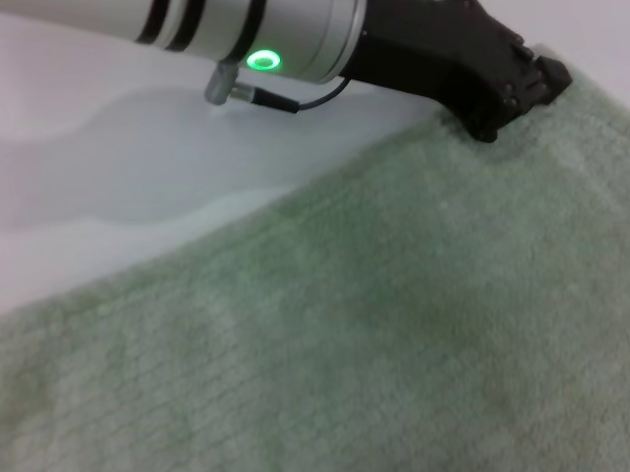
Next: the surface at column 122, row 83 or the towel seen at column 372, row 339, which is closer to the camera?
towel seen at column 372, row 339
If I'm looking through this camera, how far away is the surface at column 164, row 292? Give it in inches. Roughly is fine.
12
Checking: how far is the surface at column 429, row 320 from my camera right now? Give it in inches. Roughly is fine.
11
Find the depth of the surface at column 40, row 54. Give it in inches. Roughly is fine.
16
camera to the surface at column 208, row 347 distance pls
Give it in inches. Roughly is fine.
11
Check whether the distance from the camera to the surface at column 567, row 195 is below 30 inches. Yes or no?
Yes
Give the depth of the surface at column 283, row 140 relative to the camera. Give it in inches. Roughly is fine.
14
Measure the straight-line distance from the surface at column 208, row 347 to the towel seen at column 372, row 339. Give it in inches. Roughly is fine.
3
